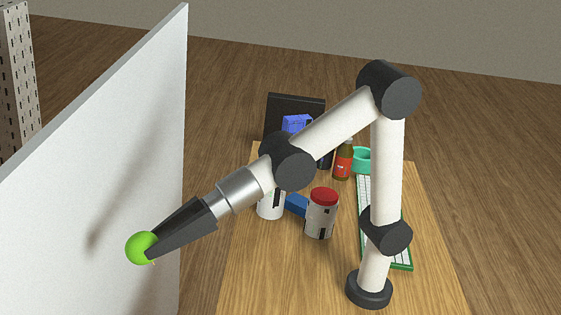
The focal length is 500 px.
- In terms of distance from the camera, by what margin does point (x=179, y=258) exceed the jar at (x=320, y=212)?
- 0.77 m
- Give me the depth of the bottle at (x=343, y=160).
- 1.57 m
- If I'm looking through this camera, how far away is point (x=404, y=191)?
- 1.59 m
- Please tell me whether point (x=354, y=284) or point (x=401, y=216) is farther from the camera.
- point (x=401, y=216)
